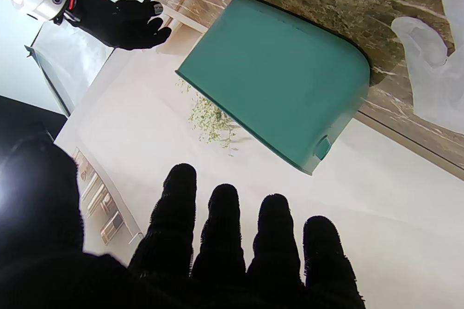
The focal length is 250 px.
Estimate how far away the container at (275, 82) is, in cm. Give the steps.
Physical size ~ 14.8 cm
Edge pixels: (241, 125), (318, 24)
Size in pixels = sqrt((318 - 241)**2 + (125 - 24)**2) = 127 px
Distance = focal length * physical size / size in pixels = 250 * 14.8 / 127 = 29.1 cm
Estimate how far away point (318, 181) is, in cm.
56.8
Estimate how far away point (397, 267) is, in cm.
45.8
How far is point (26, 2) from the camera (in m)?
0.32
